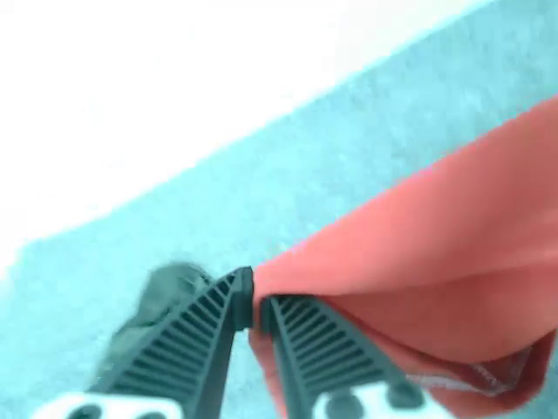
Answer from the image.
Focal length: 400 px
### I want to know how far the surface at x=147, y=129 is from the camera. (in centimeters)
About 47.5cm from the camera.

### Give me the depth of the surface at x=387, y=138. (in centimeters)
Roughly 37.3cm from the viewpoint.

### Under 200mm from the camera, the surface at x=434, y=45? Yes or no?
No

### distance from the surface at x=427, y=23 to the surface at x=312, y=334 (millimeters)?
Roughly 402mm in a straight line.

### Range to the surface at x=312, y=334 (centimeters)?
9.6cm.

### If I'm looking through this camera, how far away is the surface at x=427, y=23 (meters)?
Roughly 0.403m.

